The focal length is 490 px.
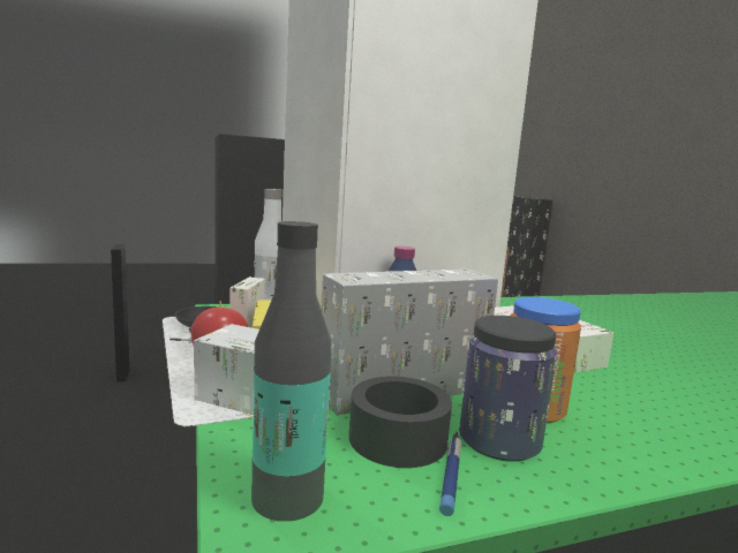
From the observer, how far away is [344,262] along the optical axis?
2.260 feet

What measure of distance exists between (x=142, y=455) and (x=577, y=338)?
5.320 ft

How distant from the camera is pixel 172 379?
2.021 feet

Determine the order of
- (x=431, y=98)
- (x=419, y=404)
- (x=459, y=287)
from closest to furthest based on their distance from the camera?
(x=419, y=404) < (x=459, y=287) < (x=431, y=98)

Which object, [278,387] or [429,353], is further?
[429,353]

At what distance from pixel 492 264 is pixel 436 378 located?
307mm

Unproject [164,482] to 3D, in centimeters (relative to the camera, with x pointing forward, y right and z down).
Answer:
(156.0, -65.2, 65.6)

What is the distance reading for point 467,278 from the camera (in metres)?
0.604

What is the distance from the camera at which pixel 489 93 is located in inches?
29.88

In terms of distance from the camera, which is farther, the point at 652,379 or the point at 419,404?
the point at 652,379

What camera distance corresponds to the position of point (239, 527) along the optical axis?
0.375 m

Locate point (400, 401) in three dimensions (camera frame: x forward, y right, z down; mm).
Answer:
(547, 35, 140)

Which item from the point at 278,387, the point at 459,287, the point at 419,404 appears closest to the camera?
the point at 278,387

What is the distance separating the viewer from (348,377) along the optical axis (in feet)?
1.801

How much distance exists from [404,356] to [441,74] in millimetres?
412

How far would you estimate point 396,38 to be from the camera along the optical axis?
657 millimetres

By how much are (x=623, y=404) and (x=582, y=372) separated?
0.341 feet

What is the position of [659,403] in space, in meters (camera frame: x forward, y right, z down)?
(0.645, 0.382, 0.168)

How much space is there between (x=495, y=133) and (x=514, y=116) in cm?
4.9

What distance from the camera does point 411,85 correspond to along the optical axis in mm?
684

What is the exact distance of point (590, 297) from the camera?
124.4 cm

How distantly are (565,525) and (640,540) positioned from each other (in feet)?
4.392

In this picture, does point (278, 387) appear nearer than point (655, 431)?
Yes
